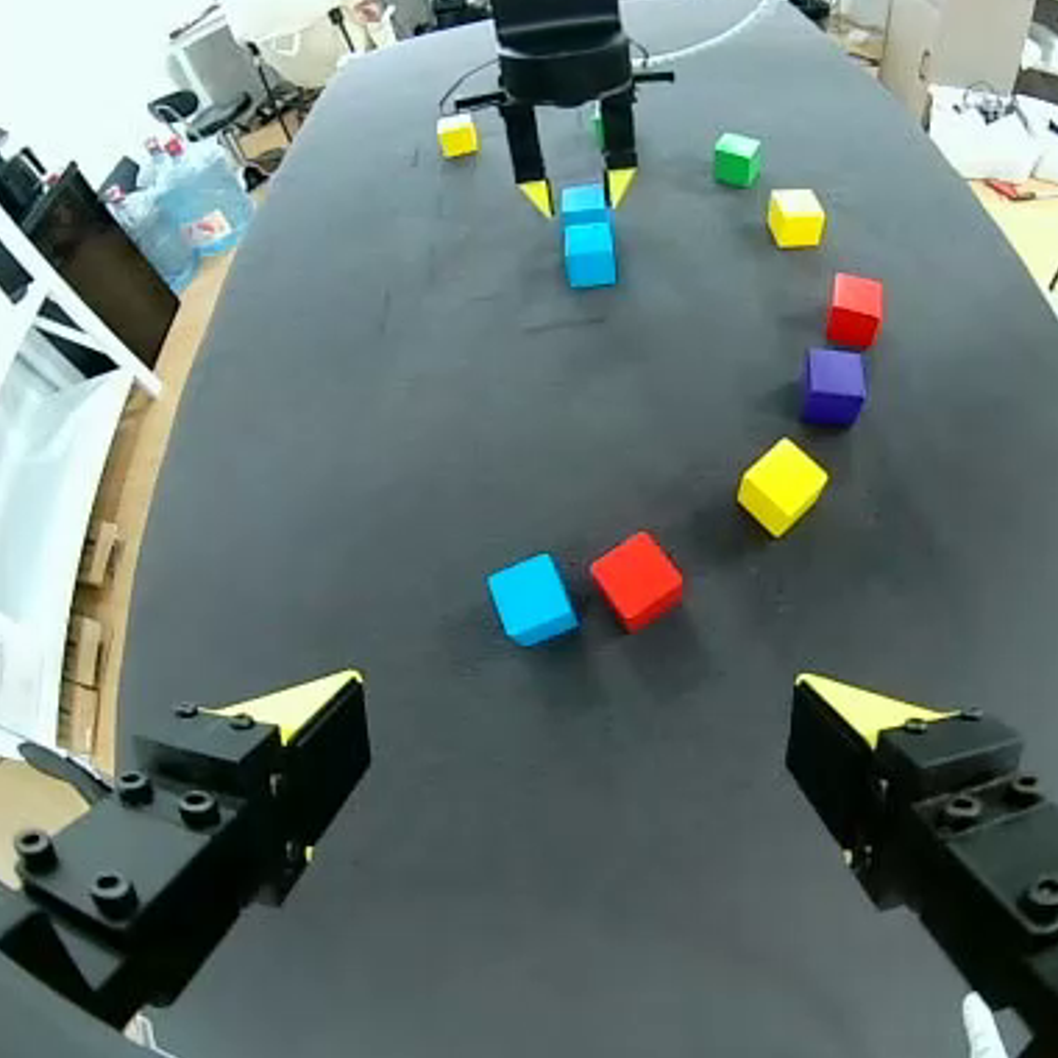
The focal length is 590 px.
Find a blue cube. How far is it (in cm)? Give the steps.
Position in the image: (533, 602)
Endpoints: (517, 562), (546, 638)
Size in pixels = sqrt((546 - 517)^2 + (638 - 562)^2) = 81 px
True size: about 3.6 cm
Distance from the camera = focal length * true size / size in pixels = 590 * 3.6 / 81 = 26.2 cm
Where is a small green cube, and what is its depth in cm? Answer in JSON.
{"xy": [736, 151], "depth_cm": 38.7}
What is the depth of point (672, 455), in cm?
30.9
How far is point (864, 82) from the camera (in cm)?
48.7
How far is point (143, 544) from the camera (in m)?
0.33
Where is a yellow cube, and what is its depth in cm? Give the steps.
Position in the image: (780, 485)
Endpoints: (757, 462), (807, 511)
Size in pixels = sqrt((807 - 757)^2 + (511 - 462)^2) = 70 px
True size: about 3.3 cm
Distance from the camera = focal length * true size / size in pixels = 590 * 3.3 / 70 = 27.8 cm
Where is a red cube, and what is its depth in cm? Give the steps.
Position in the image: (638, 580)
Endpoints: (616, 546), (661, 613)
Size in pixels = sqrt((661 - 616)^2 + (613 - 546)^2) = 81 px
True size: about 3.6 cm
Distance from the camera = focal length * true size / size in pixels = 590 * 3.6 / 81 = 26.2 cm
